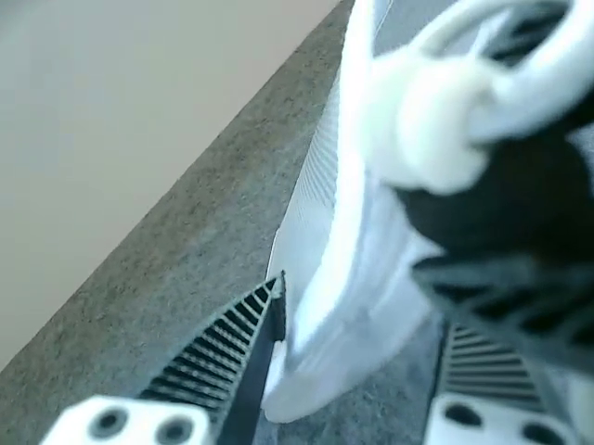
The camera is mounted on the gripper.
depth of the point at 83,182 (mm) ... 429
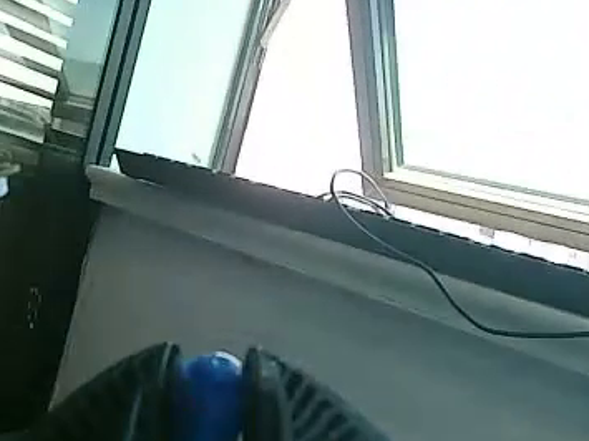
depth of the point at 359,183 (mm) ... 1057
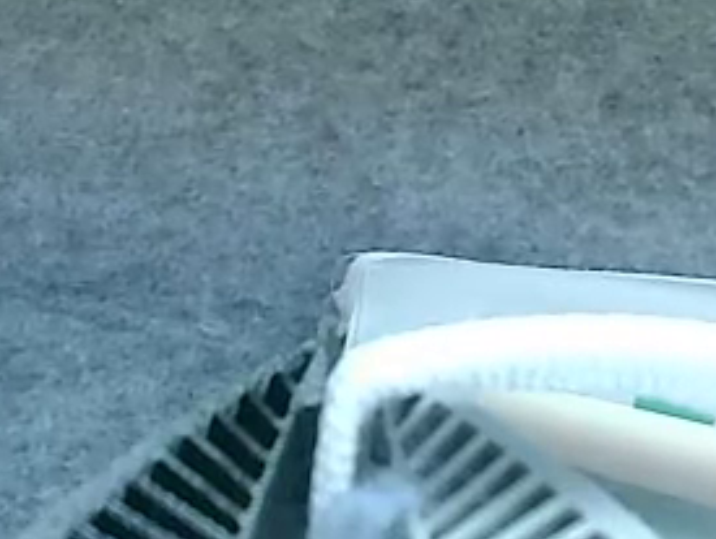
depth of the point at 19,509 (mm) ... 278
